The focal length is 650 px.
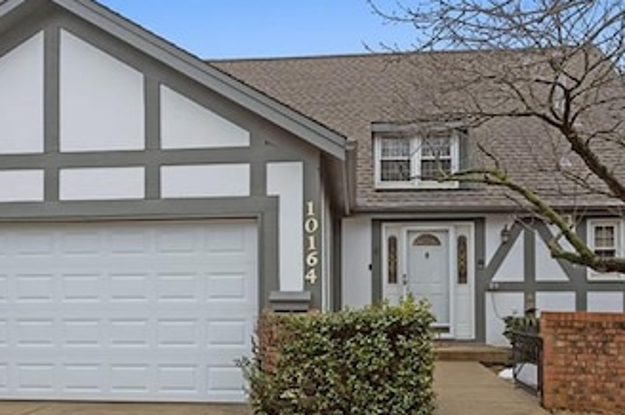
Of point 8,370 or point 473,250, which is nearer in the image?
point 8,370

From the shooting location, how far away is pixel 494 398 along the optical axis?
7661mm

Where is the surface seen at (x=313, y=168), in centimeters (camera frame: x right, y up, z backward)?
(1, 44, -758)

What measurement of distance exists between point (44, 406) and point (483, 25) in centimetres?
629

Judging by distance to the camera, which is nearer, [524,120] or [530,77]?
[530,77]

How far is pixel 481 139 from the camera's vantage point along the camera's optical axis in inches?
547

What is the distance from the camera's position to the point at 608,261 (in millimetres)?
8569

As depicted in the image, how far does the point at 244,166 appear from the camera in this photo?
7.65m

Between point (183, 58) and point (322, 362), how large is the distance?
12.3 feet

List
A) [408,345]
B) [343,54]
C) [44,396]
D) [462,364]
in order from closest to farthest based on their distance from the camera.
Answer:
[408,345] → [44,396] → [462,364] → [343,54]

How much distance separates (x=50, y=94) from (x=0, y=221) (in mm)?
1666

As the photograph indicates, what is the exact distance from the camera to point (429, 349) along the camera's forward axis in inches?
257

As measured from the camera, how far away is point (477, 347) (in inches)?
458

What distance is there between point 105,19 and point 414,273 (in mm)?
7649

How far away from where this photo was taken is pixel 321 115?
1487 cm

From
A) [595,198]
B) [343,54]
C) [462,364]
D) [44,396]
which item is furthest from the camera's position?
[343,54]

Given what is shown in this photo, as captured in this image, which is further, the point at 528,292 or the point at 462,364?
the point at 528,292

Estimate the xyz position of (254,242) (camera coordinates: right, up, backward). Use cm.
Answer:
(-70, -43, -769)

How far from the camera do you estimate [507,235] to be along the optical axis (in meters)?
12.8

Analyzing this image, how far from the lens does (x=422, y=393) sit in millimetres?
6424

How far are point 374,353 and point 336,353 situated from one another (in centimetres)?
38

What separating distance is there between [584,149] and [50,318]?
6.92 metres

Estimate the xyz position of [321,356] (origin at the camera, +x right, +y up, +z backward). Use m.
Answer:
(0.09, -1.52, -6.43)
